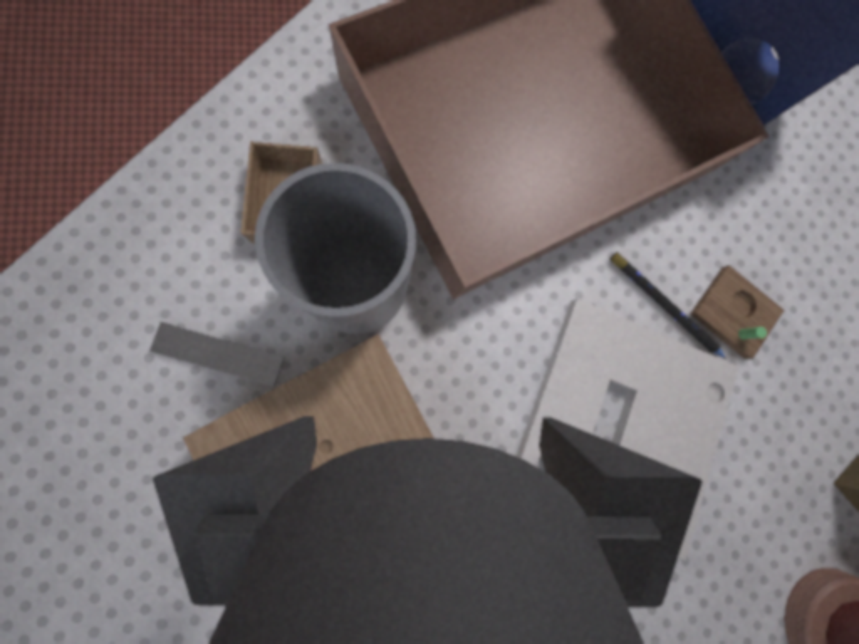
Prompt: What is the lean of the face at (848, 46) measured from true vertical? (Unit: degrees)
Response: 0

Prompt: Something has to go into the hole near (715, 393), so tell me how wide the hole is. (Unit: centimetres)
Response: 1.8

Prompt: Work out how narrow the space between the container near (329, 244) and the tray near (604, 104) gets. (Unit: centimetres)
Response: 2.6

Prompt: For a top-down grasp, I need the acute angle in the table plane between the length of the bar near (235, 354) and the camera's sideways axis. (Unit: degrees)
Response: 16

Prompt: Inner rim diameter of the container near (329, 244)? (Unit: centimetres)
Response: 7.7

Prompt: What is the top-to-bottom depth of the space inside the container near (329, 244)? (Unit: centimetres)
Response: 11.8

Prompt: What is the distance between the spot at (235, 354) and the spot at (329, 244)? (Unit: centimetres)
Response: 11.8

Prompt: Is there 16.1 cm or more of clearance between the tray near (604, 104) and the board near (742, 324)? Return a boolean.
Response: false

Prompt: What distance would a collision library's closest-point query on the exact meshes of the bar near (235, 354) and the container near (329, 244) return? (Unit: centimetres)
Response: 4.2

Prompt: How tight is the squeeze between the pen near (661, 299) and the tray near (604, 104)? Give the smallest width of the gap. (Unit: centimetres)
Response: 2.7

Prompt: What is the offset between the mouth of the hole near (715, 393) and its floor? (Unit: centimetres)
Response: 0.5

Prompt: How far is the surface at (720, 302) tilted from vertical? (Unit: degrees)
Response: 90

